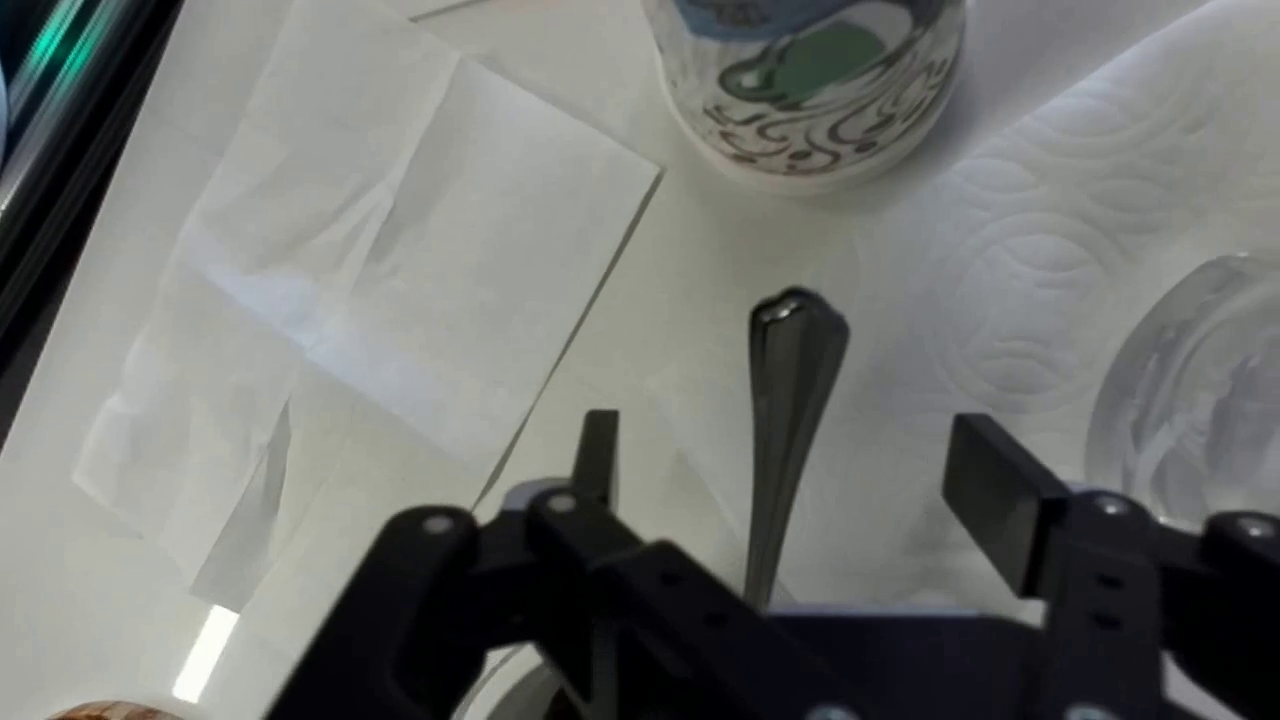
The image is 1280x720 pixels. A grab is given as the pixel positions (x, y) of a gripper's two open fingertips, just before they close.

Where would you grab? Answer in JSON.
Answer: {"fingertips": [[715, 437], [870, 451]]}

